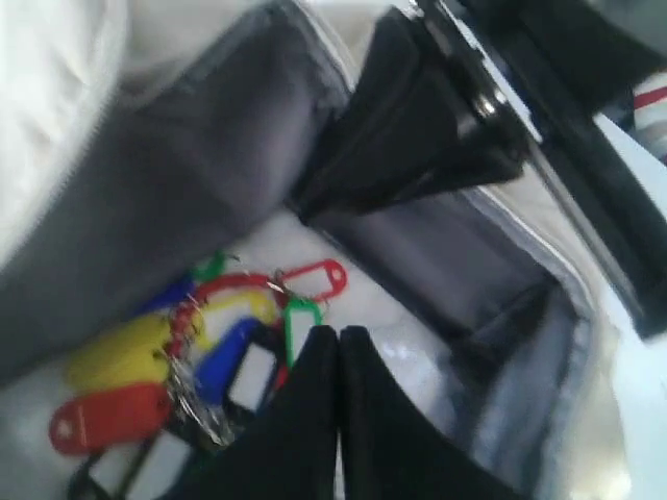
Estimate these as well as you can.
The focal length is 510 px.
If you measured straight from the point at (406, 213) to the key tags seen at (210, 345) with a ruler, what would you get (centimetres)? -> 14.7 centimetres
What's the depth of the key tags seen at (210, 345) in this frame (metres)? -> 0.276 metres
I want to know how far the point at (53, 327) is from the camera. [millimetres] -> 239 millimetres
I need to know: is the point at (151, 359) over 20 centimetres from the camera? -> yes
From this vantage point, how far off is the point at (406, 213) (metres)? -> 0.333 metres
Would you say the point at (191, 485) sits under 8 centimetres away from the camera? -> yes
